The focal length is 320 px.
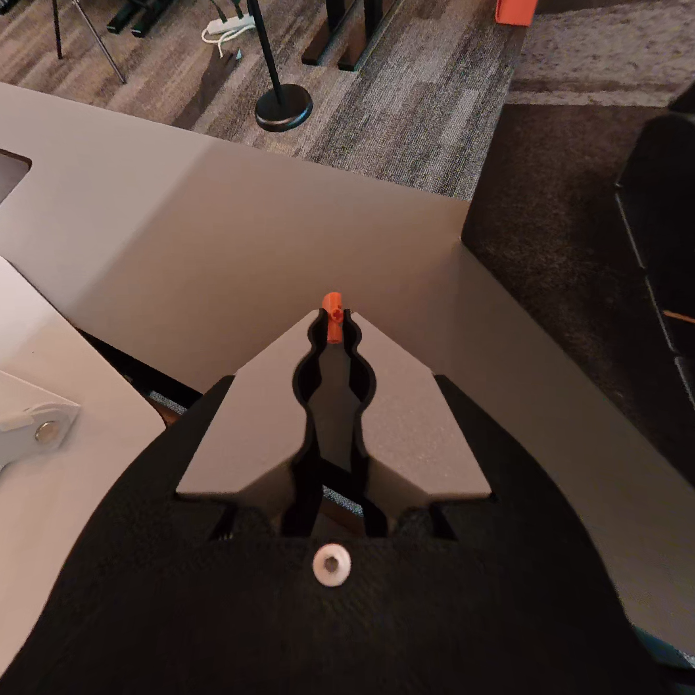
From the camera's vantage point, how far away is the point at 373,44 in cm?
134.7

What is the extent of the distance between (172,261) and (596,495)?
0.805ft

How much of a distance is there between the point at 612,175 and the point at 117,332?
9.12 inches

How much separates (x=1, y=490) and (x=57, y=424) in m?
0.054

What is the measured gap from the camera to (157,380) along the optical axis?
0.176 m

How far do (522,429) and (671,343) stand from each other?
0.060 m

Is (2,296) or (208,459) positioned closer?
(208,459)

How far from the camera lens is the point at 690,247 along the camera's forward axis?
84 mm

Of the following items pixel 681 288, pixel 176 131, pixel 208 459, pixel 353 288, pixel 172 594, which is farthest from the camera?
pixel 176 131

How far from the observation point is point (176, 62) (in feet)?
4.923

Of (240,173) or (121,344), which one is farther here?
(240,173)

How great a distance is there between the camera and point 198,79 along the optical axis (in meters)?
1.439

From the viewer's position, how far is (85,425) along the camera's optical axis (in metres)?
0.163

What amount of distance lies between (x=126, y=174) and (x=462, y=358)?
258 mm

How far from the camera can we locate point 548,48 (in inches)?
3.40

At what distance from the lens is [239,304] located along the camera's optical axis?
7.07 inches

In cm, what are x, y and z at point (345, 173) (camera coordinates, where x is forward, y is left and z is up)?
(19.9, 0.2, 10.9)

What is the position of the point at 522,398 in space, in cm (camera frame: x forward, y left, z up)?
(14.7, -7.8, -2.2)

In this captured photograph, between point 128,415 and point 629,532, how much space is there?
0.228 m

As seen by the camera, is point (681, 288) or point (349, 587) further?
point (681, 288)

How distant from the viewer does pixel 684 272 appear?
0.292ft

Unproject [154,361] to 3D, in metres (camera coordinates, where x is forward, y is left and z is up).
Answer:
(0.175, 0.108, -0.007)

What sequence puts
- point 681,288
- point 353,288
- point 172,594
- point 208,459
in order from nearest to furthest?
1. point 172,594
2. point 208,459
3. point 681,288
4. point 353,288
